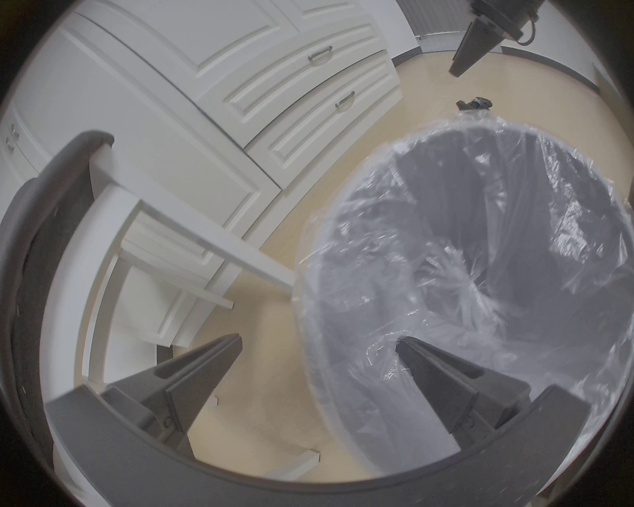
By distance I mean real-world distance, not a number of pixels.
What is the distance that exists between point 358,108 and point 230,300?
86.2cm

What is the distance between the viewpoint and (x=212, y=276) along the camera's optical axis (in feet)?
1.752

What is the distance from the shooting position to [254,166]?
0.452 metres

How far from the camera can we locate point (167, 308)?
0.479 m

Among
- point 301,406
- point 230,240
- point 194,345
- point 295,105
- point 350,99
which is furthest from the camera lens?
point 194,345

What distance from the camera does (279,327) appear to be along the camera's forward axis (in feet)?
1.302

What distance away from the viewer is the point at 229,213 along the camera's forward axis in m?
0.478

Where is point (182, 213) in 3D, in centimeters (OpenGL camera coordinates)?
(-13.9, 4.2, -14.8)

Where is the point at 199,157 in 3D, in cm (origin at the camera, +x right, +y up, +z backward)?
(-30.4, 25.1, -35.7)

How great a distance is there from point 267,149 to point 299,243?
0.976 ft

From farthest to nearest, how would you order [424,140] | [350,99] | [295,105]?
[350,99], [295,105], [424,140]

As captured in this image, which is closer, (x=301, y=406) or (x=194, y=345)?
(x=301, y=406)

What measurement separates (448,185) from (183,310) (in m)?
0.778

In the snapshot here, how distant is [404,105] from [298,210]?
2.310 ft

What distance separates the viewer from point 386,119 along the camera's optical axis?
22.77 inches

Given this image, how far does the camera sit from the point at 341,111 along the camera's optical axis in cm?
50.0

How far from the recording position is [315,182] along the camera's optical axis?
0.607 m

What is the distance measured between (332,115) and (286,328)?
2.220ft

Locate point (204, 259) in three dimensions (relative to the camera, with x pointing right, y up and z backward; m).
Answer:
(-0.363, -0.017, -0.494)

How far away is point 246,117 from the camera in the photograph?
1.182ft

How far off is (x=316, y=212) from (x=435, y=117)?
0.571m

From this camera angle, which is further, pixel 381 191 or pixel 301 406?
pixel 301 406

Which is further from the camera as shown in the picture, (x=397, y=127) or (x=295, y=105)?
(x=397, y=127)
